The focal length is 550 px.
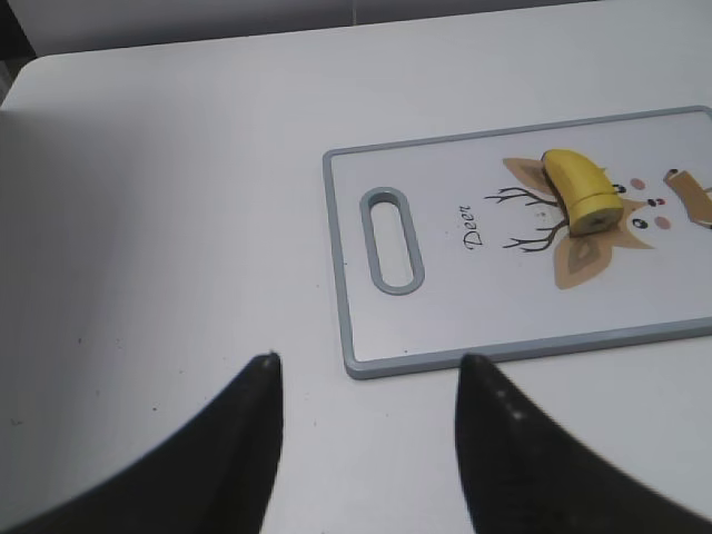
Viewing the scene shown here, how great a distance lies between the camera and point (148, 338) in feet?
1.258

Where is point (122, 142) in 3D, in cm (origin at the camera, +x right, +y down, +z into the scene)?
(-22.1, -9.9, 52.1)

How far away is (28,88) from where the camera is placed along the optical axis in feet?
1.919

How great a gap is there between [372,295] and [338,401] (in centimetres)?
8.0

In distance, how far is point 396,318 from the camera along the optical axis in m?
0.379

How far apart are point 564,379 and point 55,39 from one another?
66.5cm

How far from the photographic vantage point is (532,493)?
0.294ft

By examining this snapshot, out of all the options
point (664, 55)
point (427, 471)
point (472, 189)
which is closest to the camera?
point (427, 471)

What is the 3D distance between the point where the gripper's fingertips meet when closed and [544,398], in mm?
39

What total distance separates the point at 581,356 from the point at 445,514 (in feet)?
0.447

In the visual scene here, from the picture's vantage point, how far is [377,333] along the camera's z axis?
1.223ft

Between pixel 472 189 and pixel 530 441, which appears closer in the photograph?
pixel 530 441

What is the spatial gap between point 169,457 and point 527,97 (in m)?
0.524

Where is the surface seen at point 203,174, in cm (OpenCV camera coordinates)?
(-13.6, -6.6, 48.7)

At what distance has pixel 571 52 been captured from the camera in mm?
578

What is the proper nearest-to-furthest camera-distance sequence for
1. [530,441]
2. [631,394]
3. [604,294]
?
[530,441] < [631,394] < [604,294]

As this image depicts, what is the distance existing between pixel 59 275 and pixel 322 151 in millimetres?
237

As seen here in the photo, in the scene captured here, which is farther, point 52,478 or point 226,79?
point 226,79

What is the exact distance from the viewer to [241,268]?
0.418 m

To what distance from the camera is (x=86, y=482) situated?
2.81 inches

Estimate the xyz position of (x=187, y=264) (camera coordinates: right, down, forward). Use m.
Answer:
(-0.131, 0.012, 0.424)

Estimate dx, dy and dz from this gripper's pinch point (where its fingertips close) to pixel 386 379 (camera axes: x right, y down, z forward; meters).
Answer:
(0.017, 0.054, 0.235)

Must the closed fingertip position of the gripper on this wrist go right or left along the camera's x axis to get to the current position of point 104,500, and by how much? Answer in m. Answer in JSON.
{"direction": "left", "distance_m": 0.033}

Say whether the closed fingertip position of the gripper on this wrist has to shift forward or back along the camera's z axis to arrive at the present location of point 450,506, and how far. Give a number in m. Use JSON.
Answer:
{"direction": "forward", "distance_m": 0.186}

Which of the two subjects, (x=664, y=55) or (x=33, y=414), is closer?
(x=33, y=414)

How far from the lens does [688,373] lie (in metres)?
0.351

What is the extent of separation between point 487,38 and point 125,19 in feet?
1.373
